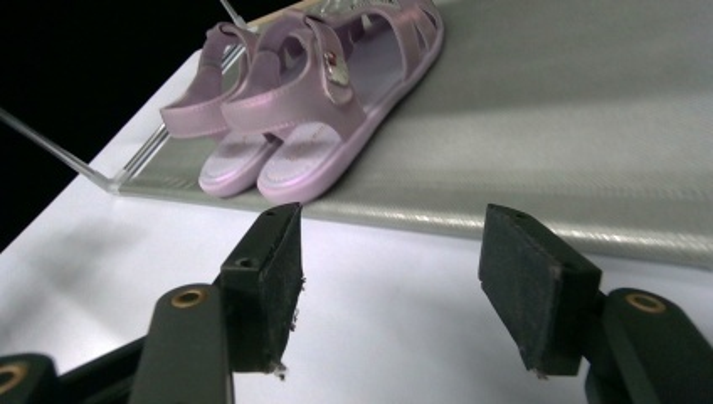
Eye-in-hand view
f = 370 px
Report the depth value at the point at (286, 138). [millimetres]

225 mm

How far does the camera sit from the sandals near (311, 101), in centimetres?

16.6 cm

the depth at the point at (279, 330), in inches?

3.3 in

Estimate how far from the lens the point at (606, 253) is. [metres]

0.116 m

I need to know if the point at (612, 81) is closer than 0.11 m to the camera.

no

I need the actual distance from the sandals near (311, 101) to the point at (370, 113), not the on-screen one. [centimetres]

4.5 cm

